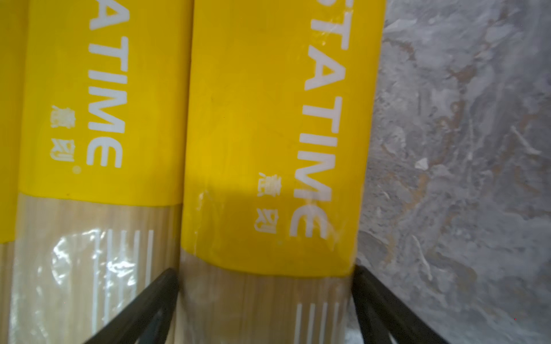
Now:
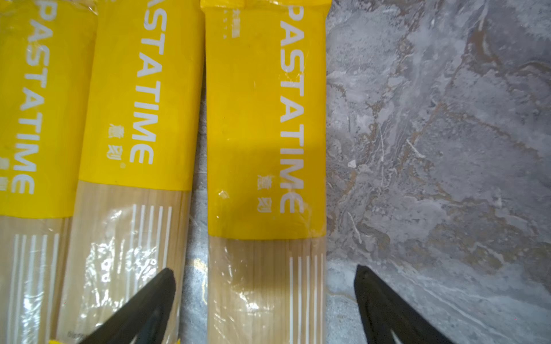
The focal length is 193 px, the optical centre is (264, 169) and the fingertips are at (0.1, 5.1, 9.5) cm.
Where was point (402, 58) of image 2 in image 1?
out of view
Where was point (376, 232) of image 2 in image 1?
[455, 265]
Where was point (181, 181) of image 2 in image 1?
[166, 192]
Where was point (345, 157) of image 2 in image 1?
[412, 153]
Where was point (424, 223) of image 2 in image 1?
[532, 254]
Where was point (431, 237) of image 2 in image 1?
[542, 274]
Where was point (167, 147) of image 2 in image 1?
[143, 141]
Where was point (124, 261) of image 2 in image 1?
[87, 315]
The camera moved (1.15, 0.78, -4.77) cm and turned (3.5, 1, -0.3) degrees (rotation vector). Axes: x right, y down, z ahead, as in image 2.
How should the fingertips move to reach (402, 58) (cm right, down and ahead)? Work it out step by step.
Same point in image 1: out of view, so can't triangulate
Depth by eye ~ 14.5 cm
Right of the camera ~ 10.4 cm
Down from the camera ~ -7.9 cm
From the fingertips = (right, down, depth) - fingertips = (10.4, -7.9, 14.5) - (0.1, 5.1, 9.5) = (10.3, -13.0, 5.0) cm
Would closing now pinch that exact spot? no
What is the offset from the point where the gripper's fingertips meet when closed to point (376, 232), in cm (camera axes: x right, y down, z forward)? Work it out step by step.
Same point in image 1: (455, 265)
Lens distortion: small
Corrected for the turn = (455, 265) rotated by (-3.5, -1, 0.3) degrees = (454, 279)
Parallax in x = 454 - 376 = 78 px
Pixels from centre = 454 - 264 = 190 px
Depth = (focal length * move right - pixels from centre * move ahead) / parallax = (193 * 1.15 - 190 * (-4.77)) / 78 = (221.95 - (-906.3)) / 78 = 1128.25 / 78 = 14.5 cm
Right of the camera ~ 8.4 cm
Down from the camera ~ 4.4 cm
From the fingertips = (right, down, depth) - fingertips = (8.4, 4.4, 14.5) - (0.1, 5.1, 9.5) = (8.3, -0.7, 5.0) cm
Would closing now pinch that exact spot? no
